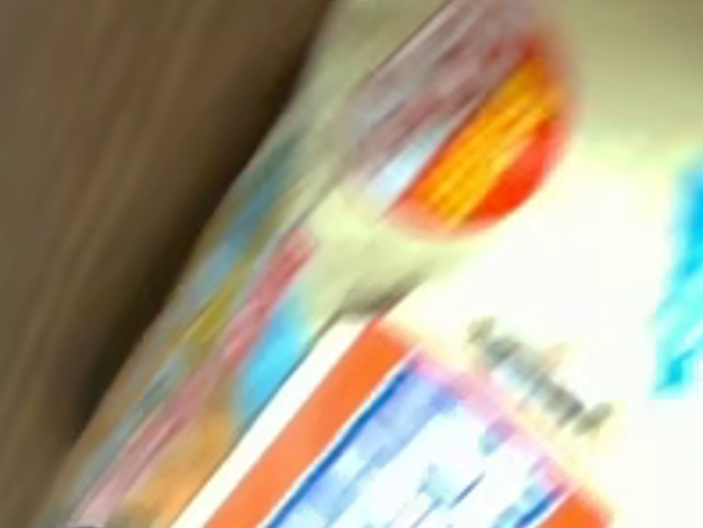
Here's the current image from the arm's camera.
Q1. Using depth, how far is point (265, 73) from point (33, 258)?
A1. Approx. 0.088 m.

Q2. in the picture how much farther away point (33, 258) is than point (340, 287)
A2. Approx. 0.117 m.

Q3. I need the actual distance from point (55, 16) to point (265, 19), not the on-screen one.
A3. Approx. 0.055 m.

